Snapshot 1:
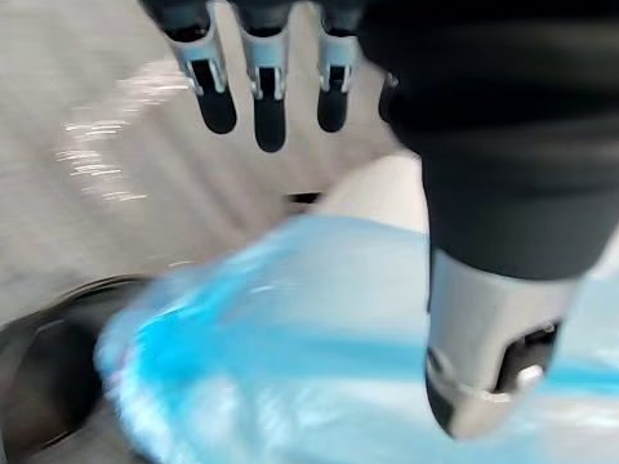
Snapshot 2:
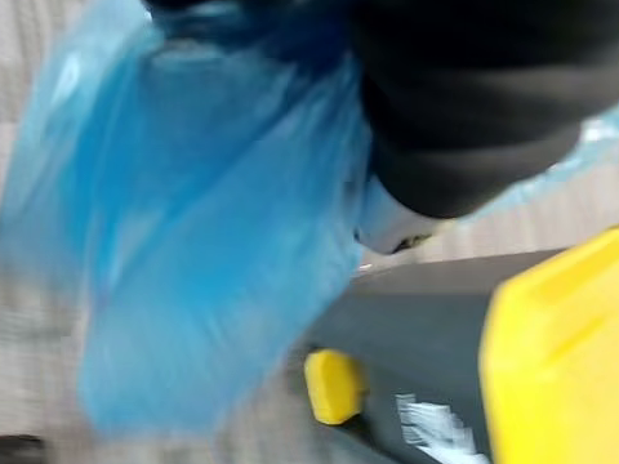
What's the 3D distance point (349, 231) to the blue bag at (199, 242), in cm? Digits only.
4.1
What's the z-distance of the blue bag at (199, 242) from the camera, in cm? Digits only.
10.6
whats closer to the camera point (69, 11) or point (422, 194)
point (422, 194)
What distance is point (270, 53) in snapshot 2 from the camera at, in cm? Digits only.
8.0
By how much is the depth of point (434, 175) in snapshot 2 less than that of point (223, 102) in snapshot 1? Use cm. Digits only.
10.0
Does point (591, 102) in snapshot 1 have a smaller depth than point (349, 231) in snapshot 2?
Yes
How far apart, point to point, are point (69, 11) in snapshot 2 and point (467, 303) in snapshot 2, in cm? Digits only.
69.1
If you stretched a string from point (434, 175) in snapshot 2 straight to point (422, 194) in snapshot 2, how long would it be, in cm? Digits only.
0.8
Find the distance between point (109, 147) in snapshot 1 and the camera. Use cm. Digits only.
69.5
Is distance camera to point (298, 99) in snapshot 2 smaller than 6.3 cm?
No
